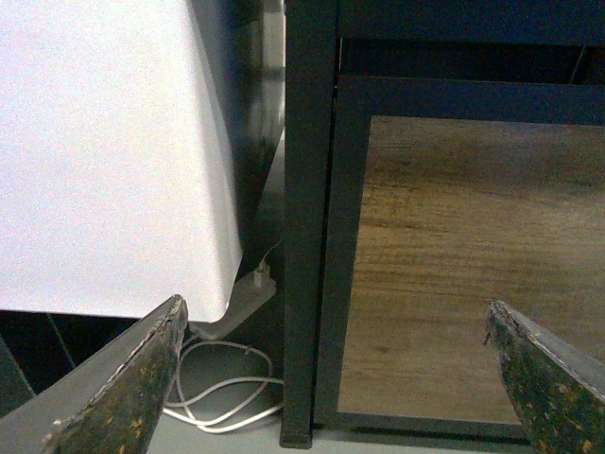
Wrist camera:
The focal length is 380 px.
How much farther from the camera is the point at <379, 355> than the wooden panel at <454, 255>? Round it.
9cm
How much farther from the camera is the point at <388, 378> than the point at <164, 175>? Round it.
21cm
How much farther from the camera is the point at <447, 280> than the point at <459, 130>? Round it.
8cm
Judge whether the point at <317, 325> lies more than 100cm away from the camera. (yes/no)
no
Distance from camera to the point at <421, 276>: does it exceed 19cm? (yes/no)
yes
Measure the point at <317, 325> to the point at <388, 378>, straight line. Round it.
13cm
